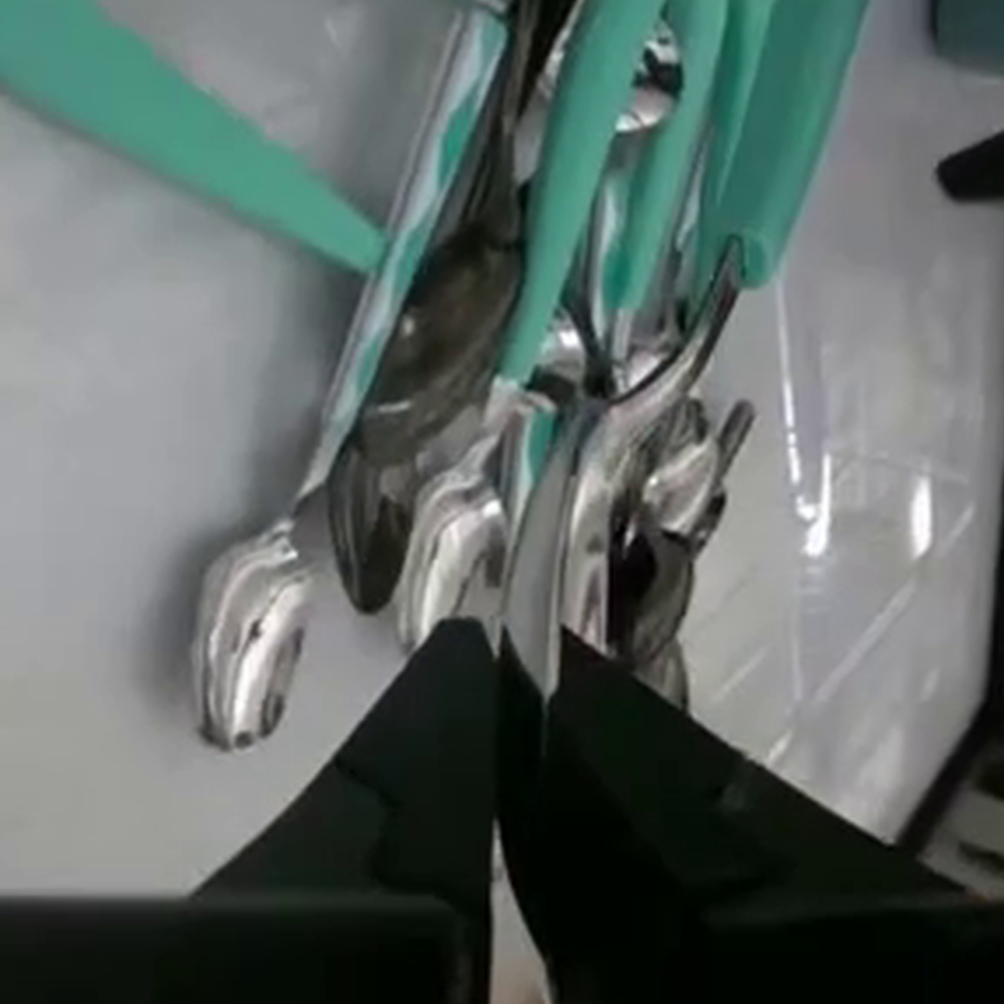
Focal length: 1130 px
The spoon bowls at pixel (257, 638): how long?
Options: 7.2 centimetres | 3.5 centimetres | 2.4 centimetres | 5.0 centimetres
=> 5.0 centimetres
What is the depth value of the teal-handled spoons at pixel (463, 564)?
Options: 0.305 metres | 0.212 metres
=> 0.305 metres
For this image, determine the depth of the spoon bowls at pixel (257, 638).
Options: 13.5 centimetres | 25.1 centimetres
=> 25.1 centimetres
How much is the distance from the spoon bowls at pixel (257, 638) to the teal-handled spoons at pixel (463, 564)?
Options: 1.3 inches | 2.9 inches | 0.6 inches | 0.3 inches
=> 2.9 inches
